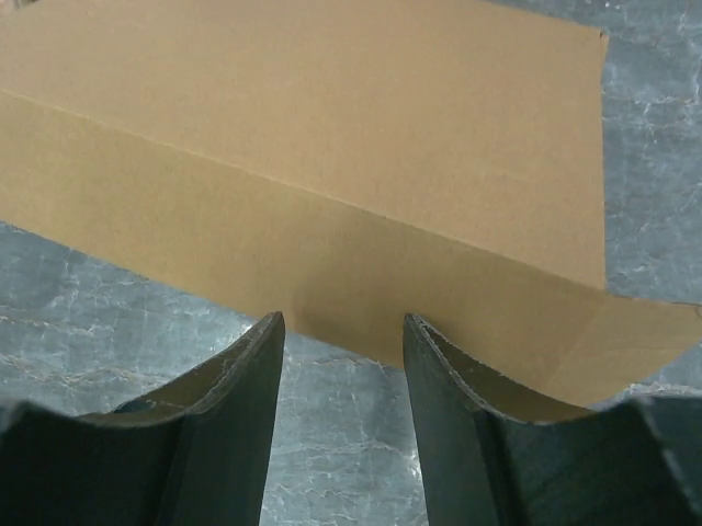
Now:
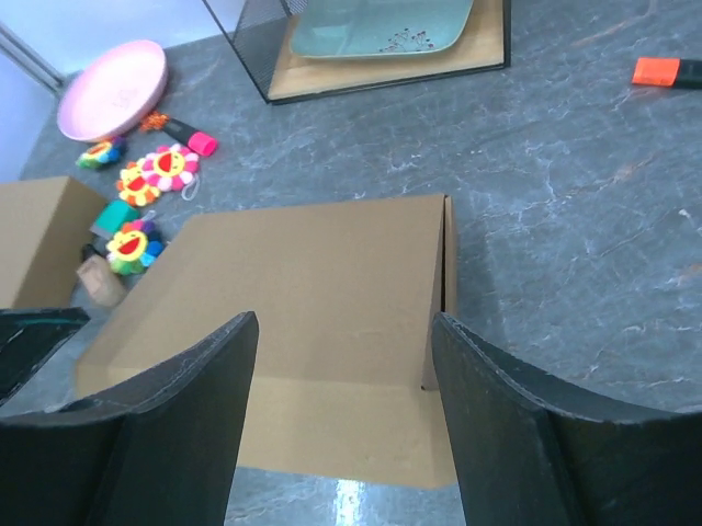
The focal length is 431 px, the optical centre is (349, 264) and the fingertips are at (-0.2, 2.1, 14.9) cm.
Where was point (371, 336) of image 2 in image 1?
[509, 182]
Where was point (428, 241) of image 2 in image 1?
[584, 82]
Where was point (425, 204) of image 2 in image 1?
[576, 33]
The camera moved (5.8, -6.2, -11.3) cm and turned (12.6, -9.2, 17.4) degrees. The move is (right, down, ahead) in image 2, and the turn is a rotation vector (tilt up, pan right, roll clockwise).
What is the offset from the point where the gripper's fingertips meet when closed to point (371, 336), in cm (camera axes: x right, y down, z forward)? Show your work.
In image 1: (509, 182)
Lens distortion: small
Without the rotation = (509, 182) rotated by (-12.6, 9.2, -17.4) degrees = (566, 218)
Disparity in x = 566 - 371 = 195 px
Pixels from centre = 566 - 349 = 217 px
Depth = (focal length * move right - pixels from centre * move ahead) / disparity = (431 * 5.8 - 217 * (-11.3)) / 195 = (2499.8 - (-2452.1)) / 195 = 4951.9 / 195 = 25.4 cm
Right of the camera = (x - centre x) * depth / focal length = (371 - 349) * 25.4 / 431 = 1.3 cm
Down from the camera = (y - centre y) * depth / focal length = (336 - 264) * 25.4 / 431 = 4.2 cm
Offset = (right, down, depth) - fingertips = (1.3, 4.2, 25.4) - (-0.2, 2.1, 14.9) = (1.5, 2.1, 10.5) cm
Between the fingers? no
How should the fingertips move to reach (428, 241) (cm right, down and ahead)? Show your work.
In image 1: (584, 82)
Lens distortion: small
Without the rotation = (584, 82) rotated by (-12.6, 9.2, -17.4) degrees = (602, 102)
Disparity in x = 602 - 428 = 174 px
Pixels from centre = 602 - 349 = 253 px
Depth = (focal length * move right - pixels from centre * move ahead) / disparity = (431 * 5.8 - 253 * (-11.3)) / 174 = (2499.8 - (-2858.9)) / 174 = 5358.7 / 174 = 30.8 cm
Right of the camera = (x - centre x) * depth / focal length = (428 - 349) * 30.8 / 431 = 5.6 cm
Down from the camera = (y - centre y) * depth / focal length = (241 - 264) * 30.8 / 431 = -1.6 cm
Offset = (right, down, depth) - fingertips = (5.6, -1.6, 30.8) - (-0.2, 2.1, 14.9) = (5.8, -3.7, 15.9) cm
Between the fingers? no
